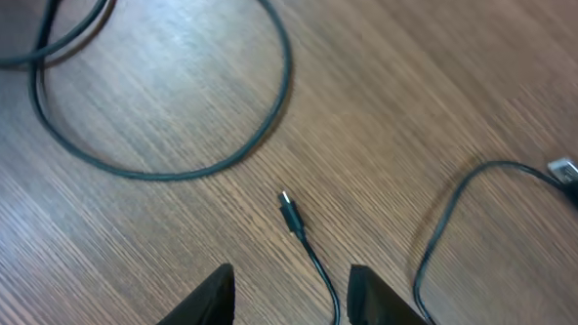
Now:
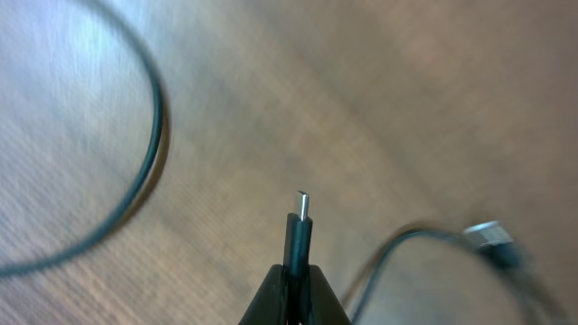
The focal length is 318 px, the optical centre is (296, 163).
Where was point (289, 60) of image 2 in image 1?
[387, 19]
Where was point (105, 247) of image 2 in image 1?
[245, 164]
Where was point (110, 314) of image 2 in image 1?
[248, 214]
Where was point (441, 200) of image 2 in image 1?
[521, 140]
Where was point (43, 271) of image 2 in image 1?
[202, 179]
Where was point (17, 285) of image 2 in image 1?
[186, 187]
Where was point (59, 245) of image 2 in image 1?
[213, 160]
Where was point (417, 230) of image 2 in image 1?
[497, 166]
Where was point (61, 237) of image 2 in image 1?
[214, 155]
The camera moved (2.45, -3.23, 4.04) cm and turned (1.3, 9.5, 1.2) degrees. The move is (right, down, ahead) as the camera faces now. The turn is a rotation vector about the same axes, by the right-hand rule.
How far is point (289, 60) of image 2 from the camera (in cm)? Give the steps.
Match in image 1: (387, 19)
Lens distortion: small
With the camera's turn undone = (387, 19) rotated by (-1.3, -9.5, -1.2) degrees = (329, 31)
Shift in x = 329 - 289 = 40 px
Pixels from centre = 329 - 296 = 33 px
Depth = (focal length · move right - pixels from centre · move ahead) / shift = (318 · 2.45 - 33 · 4.04) / 40 = (779.1 - 133.32) / 40 = 645.78 / 40 = 16.1 cm
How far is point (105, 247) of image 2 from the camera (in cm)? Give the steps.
Match in image 1: (245, 164)
Lens distortion: small
With the camera's turn undone = (245, 164) rotated by (-1.3, -9.5, -1.2) degrees = (189, 173)
Shift in x = 189 - 105 = 84 px
Pixels from centre = 189 - 296 = -107 px
Depth = (focal length · move right - pixels from centre · move ahead) / shift = (318 · 2.45 - (-107) · 4.04) / 84 = (779.1 - (-432.28)) / 84 = 1211.38 / 84 = 14.4 cm
